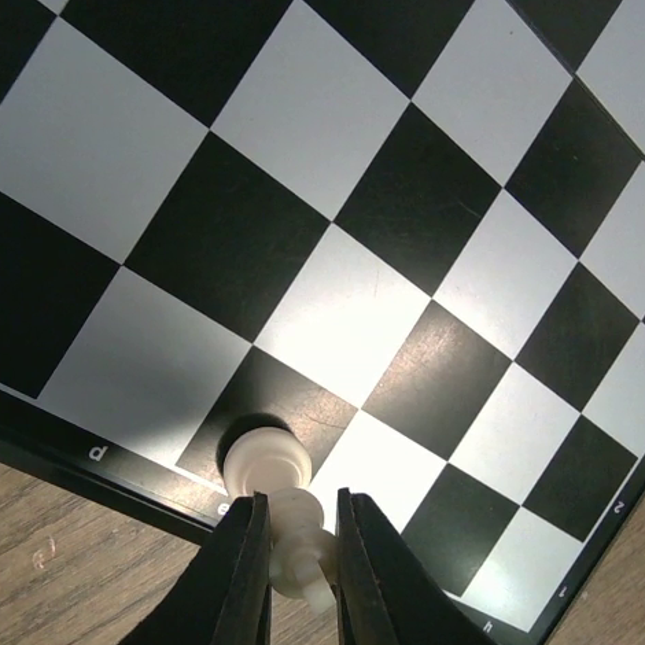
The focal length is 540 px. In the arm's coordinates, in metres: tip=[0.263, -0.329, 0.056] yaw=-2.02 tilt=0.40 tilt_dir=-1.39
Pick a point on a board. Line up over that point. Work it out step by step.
Board: at (415, 232)
Where the gripper would land: (303, 525)
Error right in the picture ≈ 0.038 m
Error up in the picture ≈ 0.050 m
Picture right, in the arm's axes = (cos(yaw), sin(yaw)) = (cos(-2.02), sin(-2.02)) = (-0.434, -0.901)
Picture up, in the arm's axes = (-sin(yaw), cos(yaw)) = (0.901, -0.434)
Move = error right * picture right + error up * picture up = 0.038 * (-0.434, -0.901) + 0.050 * (0.901, -0.434) = (0.029, -0.056) m
Goal = tip + move = (0.263, -0.329) + (0.029, -0.056) = (0.292, -0.385) m
Distance to move = sqrt(0.029^2 + (-0.056)^2) = 0.063 m
Already lined up (within 0.02 m)? 0.063 >= 0.02, so no
